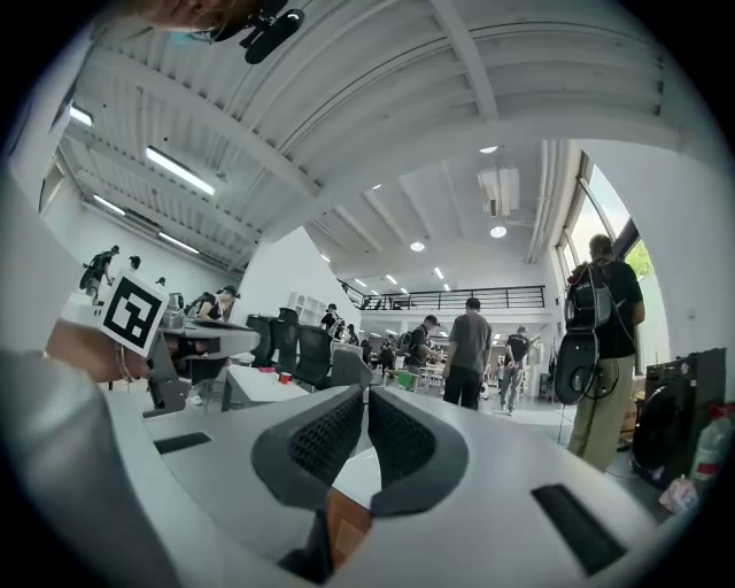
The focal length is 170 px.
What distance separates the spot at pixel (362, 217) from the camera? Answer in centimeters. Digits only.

660.4

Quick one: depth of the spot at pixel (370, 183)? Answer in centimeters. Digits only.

152.1

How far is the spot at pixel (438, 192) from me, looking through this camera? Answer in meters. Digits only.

5.037

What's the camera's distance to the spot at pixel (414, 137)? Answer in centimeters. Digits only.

118.9

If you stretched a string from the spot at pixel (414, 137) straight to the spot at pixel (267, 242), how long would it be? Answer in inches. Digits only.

112.8

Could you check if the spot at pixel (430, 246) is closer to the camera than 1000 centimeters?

Yes

